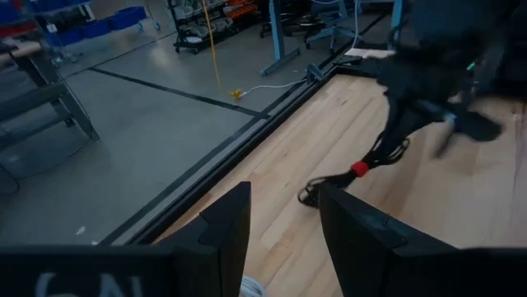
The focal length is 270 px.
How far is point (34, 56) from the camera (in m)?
1.945
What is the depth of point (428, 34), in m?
0.253
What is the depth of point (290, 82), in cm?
273.9
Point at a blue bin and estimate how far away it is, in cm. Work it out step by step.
Position in the image: (95, 28)
Opposite edges: (83, 32), (108, 25)
Apparent size = √((108 − 83)² + (32 − 25)²) = 26 px
Real size ≈ 41.6 cm
Distance = focal length × real size / apparent size = 270 × 41.6 / 26 = 432.0 cm
